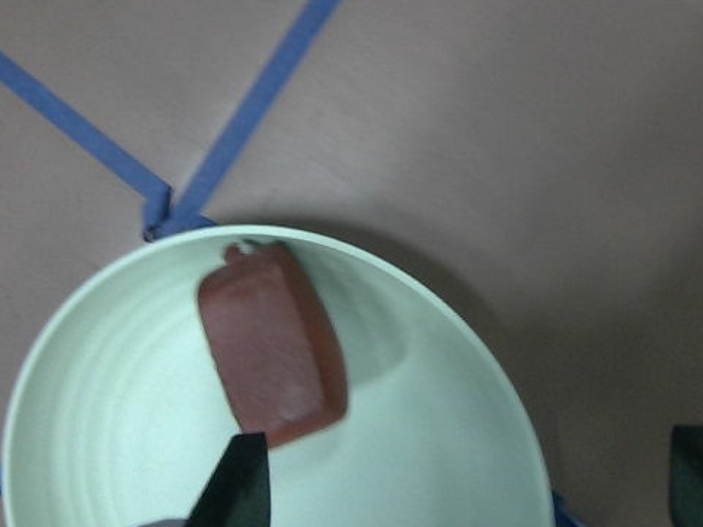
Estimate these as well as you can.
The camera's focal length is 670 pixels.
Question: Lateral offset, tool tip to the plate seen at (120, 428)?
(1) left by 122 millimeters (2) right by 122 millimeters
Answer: (1) left by 122 millimeters

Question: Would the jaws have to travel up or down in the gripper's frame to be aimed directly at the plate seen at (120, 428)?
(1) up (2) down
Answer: (2) down

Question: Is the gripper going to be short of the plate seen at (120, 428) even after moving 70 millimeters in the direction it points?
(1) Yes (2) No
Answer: (1) Yes

